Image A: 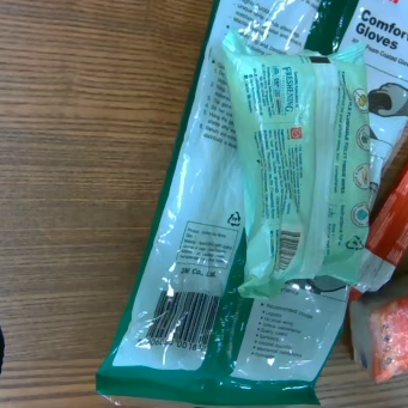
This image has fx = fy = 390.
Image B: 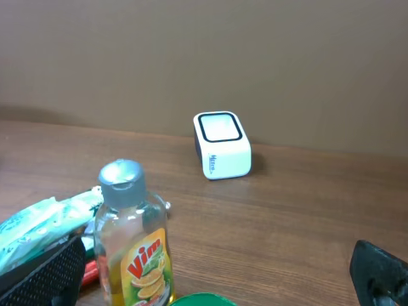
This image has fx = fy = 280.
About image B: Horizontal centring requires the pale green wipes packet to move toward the right.
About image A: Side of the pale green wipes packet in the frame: right.
